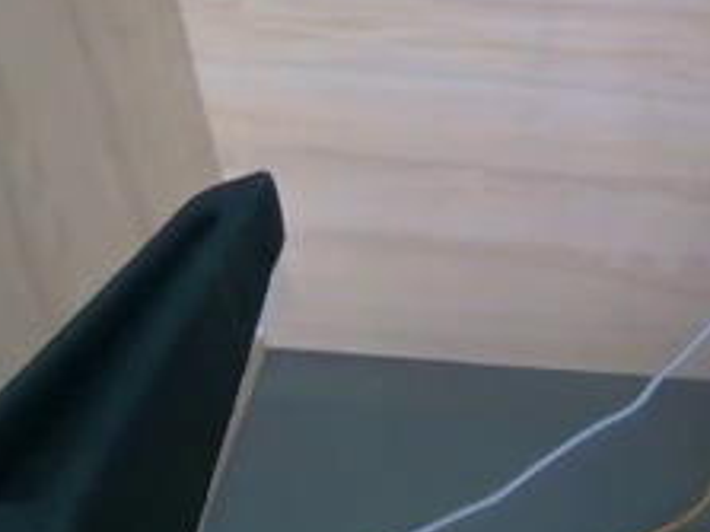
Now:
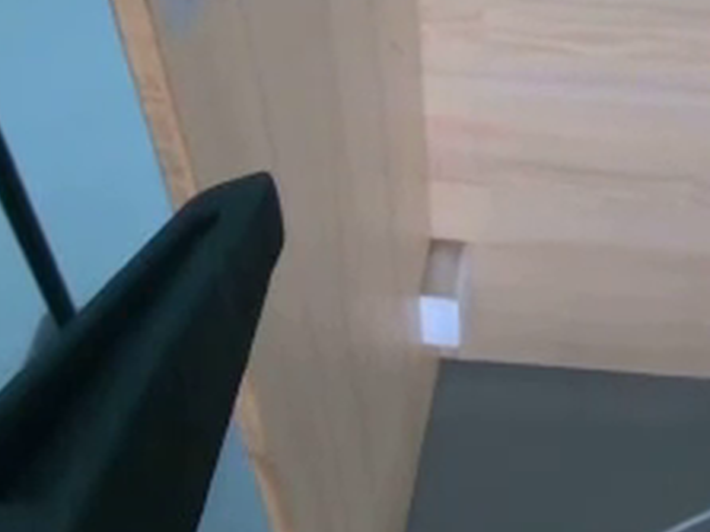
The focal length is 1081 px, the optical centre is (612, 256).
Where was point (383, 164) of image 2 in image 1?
[100, 142]
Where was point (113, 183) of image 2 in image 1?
out of view
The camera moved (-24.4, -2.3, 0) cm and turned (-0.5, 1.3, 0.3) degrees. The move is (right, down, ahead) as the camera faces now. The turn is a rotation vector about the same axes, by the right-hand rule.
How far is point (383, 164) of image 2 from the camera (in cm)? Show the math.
In image 1: (100, 142)
Lens distortion: small
Without the rotation = (100, 142) rotated by (0.5, -1.3, -0.3) degrees = (69, 134)
Parallax in x = 69 - 383 = -314 px
Pixels from centre = 69 - 612 = -543 px
Depth = (focal length * move right - pixels from centre * move ahead) / parallax = (1081 * (-24.4) - (-543) * 0) / (-314) = (-26376.4 - 0) / (-314) = -26376.4 / (-314) = 84.0 cm
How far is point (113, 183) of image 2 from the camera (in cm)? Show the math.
In image 1: out of view, so can't triangulate
Estimated depth ≈ 156.7 cm
